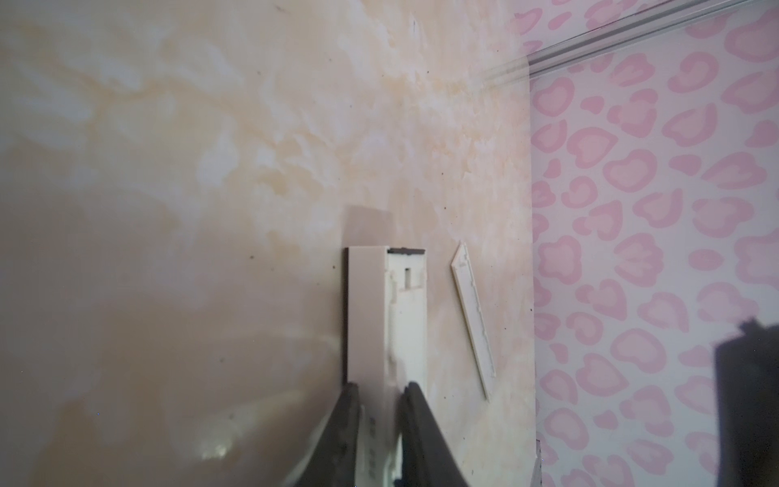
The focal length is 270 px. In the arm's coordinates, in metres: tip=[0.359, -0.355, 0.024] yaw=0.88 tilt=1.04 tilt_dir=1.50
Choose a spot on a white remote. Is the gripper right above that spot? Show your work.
White remote: at (404, 315)
Spot straight below the gripper: (376, 400)
Offset right in the picture: about 0.007 m
Offset up in the picture: about 0.026 m
Picture right, in the arm's axes = (cos(yaw), sin(yaw)) = (cos(0.88), sin(0.88)) = (0.637, 0.771)
Picture up, in the arm's axes = (-sin(yaw), cos(yaw)) = (-0.771, 0.637)
Move = offset right * picture right + offset up * picture up = 0.007 * (0.637, 0.771) + 0.026 * (-0.771, 0.637) = (-0.016, 0.022) m
New position = tip + move = (0.359, -0.355) + (-0.016, 0.022) = (0.343, -0.333) m
Distance to move = sqrt((-0.016)^2 + 0.022^2) = 0.027 m
Lined up (within 0.02 m)? 0.027 >= 0.02, so no
